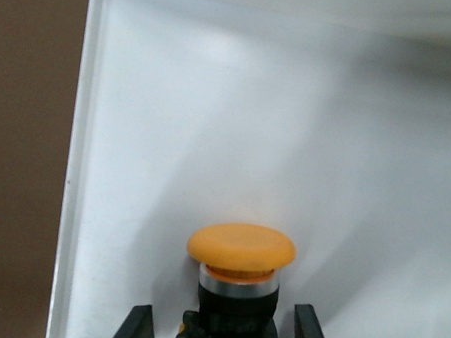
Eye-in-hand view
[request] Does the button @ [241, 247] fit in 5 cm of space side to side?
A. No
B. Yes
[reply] B. Yes
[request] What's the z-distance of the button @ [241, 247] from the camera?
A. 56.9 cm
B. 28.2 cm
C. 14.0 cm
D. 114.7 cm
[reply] C. 14.0 cm
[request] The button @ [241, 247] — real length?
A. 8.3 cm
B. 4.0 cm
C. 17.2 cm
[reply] B. 4.0 cm
